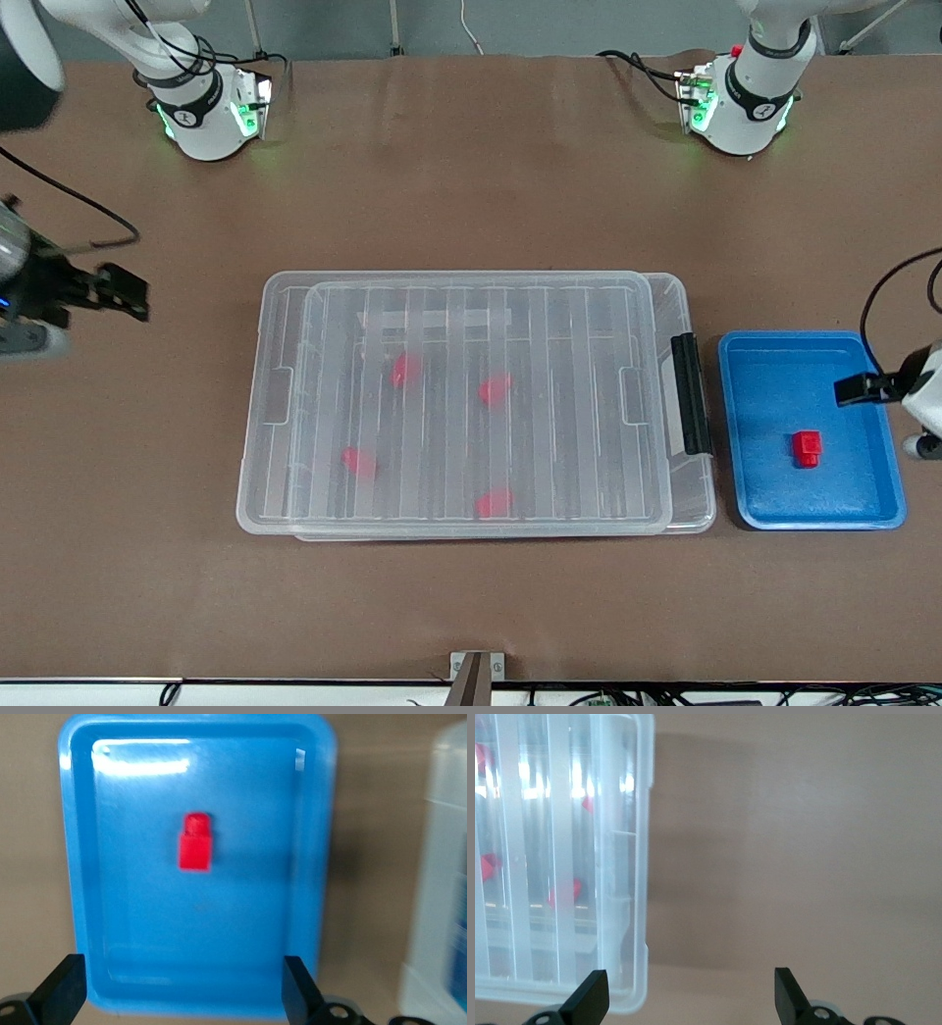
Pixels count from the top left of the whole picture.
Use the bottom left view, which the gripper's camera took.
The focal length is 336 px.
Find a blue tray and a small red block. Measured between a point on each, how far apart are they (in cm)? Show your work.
Blue tray: at (134, 914), depth ≈ 39.0 cm
Small red block: at (195, 843), depth ≈ 33.3 cm
Difference across the image ≈ 11.0 cm
Depth difference = 39.0 − 33.3 = 5.7 cm
Distance = √(difference across the image² + depth difference²) = √(11.0² + 5.7²) = 12.4 cm
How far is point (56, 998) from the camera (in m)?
0.122
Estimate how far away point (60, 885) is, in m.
0.387
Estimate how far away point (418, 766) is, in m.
0.336
